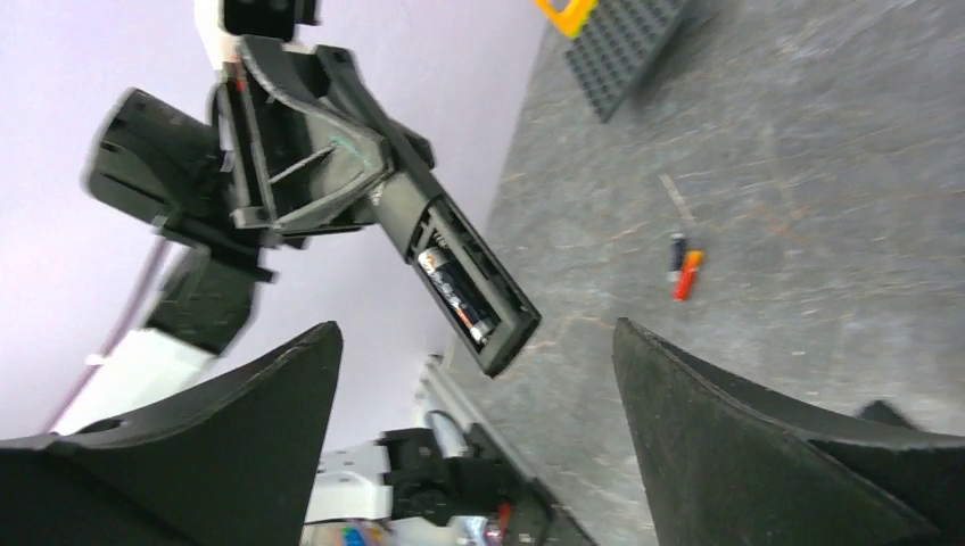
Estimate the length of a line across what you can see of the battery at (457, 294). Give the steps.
Physical span ≈ 4.2 cm
Opposite edges: (427, 248), (486, 336)
Span in the image = √((486 - 427)² + (336 - 248)²) = 106 px
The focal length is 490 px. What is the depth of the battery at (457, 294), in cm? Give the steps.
Distance = focal length × physical span / span in the image = 490 × 4.2 / 106 = 19.4 cm
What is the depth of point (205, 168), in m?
0.299
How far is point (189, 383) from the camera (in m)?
0.347
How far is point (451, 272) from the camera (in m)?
0.184
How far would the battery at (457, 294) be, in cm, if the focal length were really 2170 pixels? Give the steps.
Distance = focal length × physical span / span in the image = 2170 × 4.2 / 106 = 86.0 cm
